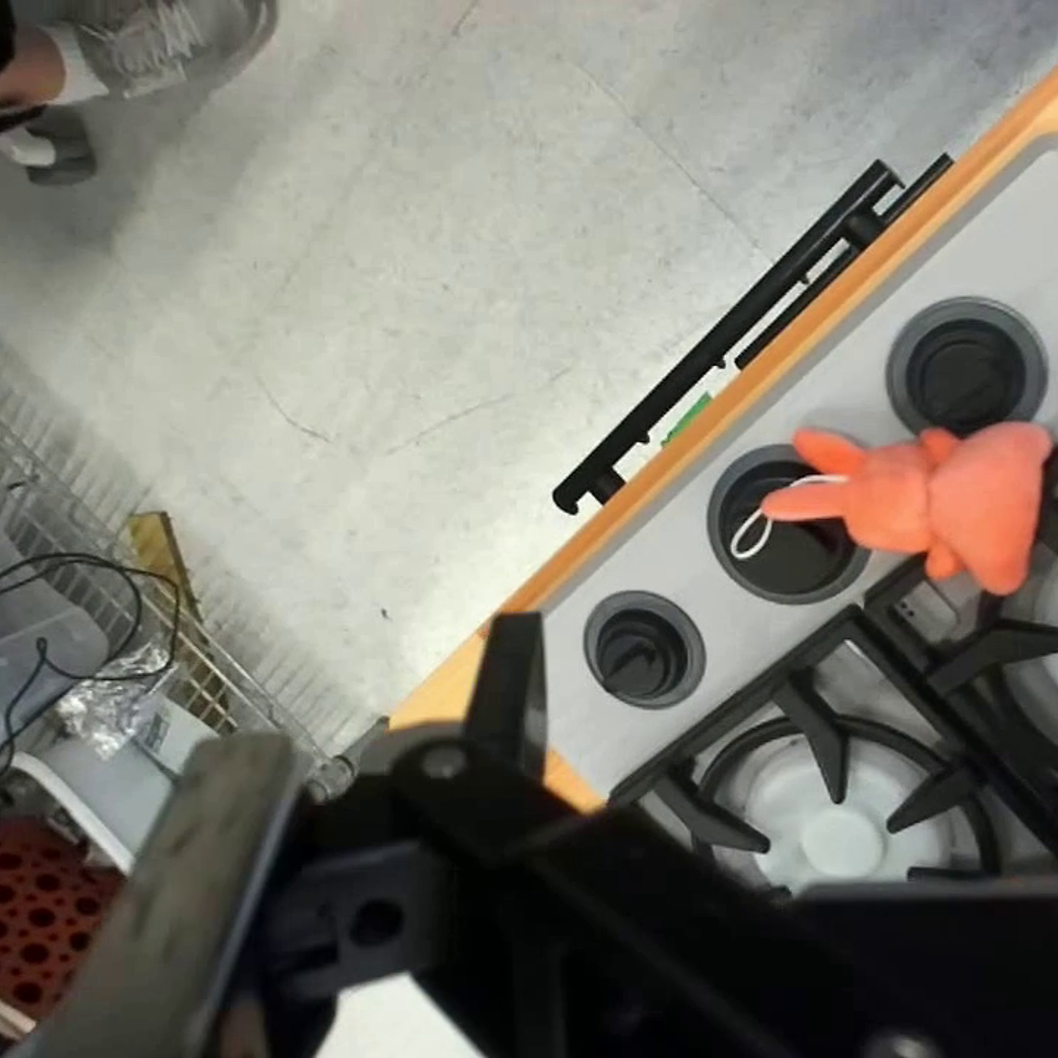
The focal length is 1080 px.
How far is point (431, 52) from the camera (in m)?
0.99
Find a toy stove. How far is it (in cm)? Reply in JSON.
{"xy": [851, 717], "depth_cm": 38.7}
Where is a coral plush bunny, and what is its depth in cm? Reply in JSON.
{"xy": [936, 494], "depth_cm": 32.7}
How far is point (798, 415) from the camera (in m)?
0.37
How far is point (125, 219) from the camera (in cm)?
116.7
